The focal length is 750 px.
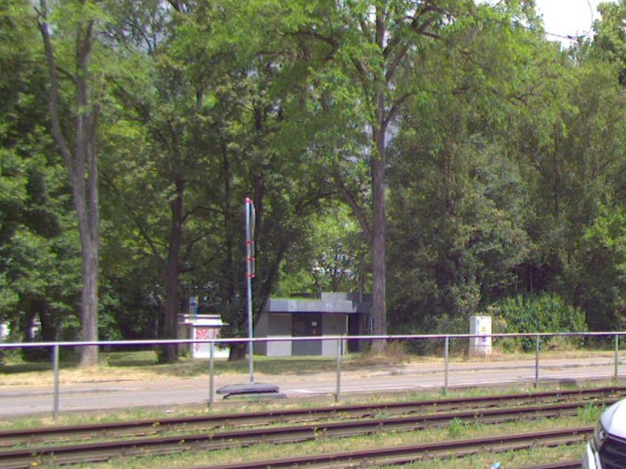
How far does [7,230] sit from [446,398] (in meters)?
17.9

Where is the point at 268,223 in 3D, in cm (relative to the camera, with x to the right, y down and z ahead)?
(-160, -41, 3037)

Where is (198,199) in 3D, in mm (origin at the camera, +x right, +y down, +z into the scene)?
(-4776, -1417, 34600)

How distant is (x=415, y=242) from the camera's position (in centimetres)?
2677

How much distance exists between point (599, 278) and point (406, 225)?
27.1ft

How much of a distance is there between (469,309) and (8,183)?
14.6 meters

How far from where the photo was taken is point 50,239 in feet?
88.7

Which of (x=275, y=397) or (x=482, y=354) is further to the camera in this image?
(x=482, y=354)

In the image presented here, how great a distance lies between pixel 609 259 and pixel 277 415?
22.1m

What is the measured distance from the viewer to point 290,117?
18.0 metres

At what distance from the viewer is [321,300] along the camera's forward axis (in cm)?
4647

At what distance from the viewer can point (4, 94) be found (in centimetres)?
2657

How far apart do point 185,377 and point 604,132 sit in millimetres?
19476

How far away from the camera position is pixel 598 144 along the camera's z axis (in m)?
28.4

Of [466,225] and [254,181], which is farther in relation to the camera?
[254,181]

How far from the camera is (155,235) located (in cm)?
3322

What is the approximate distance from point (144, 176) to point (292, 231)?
5813 mm

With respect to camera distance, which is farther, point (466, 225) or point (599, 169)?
point (599, 169)

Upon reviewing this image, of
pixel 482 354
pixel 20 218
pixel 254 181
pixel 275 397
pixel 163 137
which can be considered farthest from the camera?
pixel 163 137

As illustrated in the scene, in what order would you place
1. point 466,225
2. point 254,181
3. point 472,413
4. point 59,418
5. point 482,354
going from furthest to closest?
point 254,181 > point 466,225 > point 482,354 > point 59,418 > point 472,413

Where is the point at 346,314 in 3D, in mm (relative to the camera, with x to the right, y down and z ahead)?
(2423, 5331, 52531)

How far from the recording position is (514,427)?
894 cm

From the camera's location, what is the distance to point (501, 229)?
27094mm
